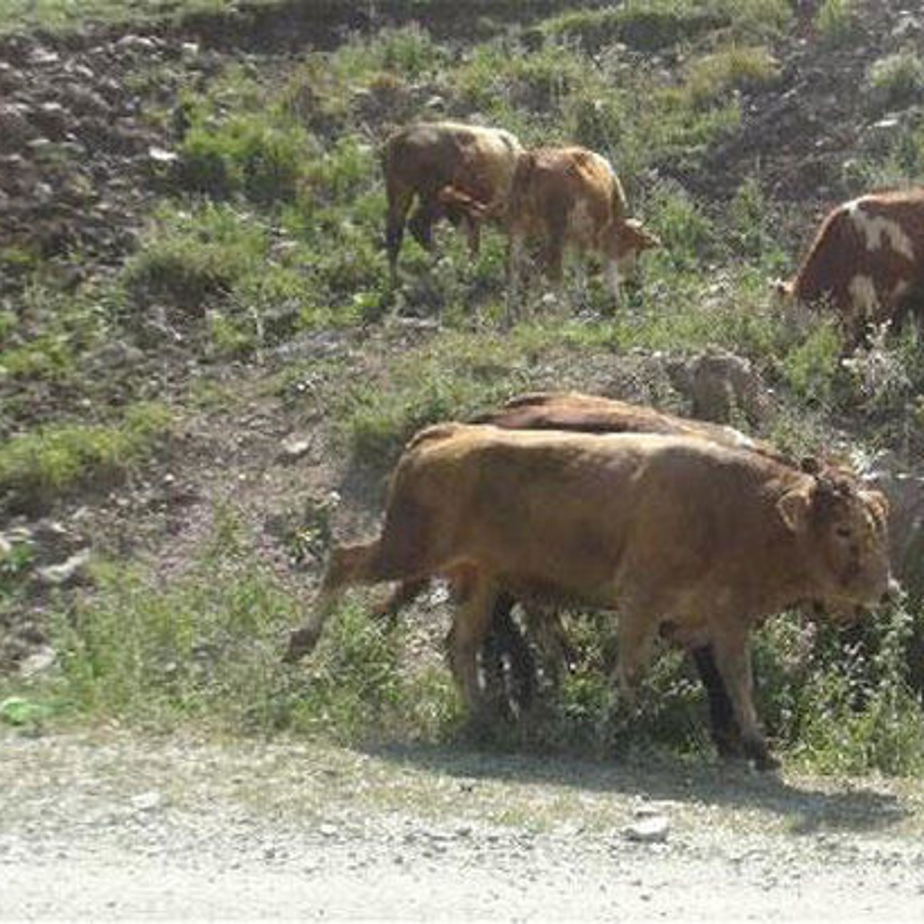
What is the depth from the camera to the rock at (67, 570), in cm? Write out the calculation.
Opposite edges: (35, 579), (91, 553)
Actual size parallel to the image plane ≈ 41.7 cm
Size in the image = √((91 − 35)² + (579 − 553)²) = 62 px
Focal length ≈ 2120 px
Distance = focal length × actual size / size in the image = 2120 × 41.7 / 62 = 1425.9 cm
